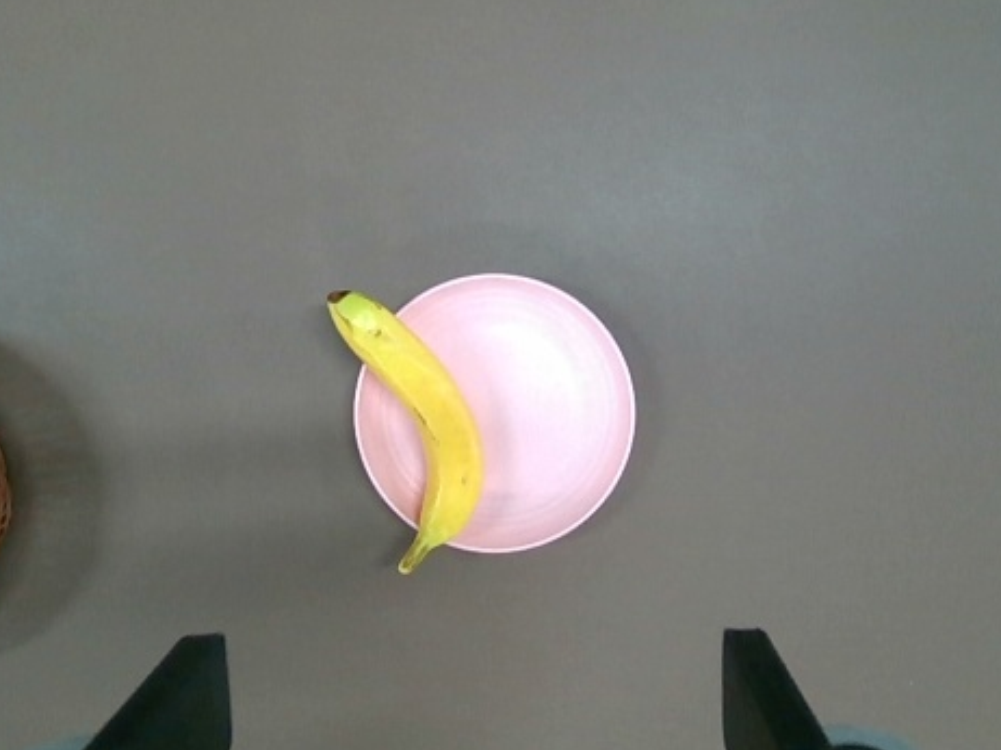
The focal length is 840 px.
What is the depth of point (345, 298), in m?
0.543
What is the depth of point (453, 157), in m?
0.602
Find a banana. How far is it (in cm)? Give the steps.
Position in the image: (380, 339)
Edge pixels: (387, 309), (449, 539)
Size in pixels = sqrt((449 - 387)**2 + (539 - 309)**2) = 238 px
True size ~ 16.4 cm
Depth = focal length * true size / size in pixels = 840 * 16.4 / 238 = 57.9 cm
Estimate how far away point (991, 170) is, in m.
0.609
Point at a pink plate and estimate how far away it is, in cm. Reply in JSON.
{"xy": [538, 369], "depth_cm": 60.9}
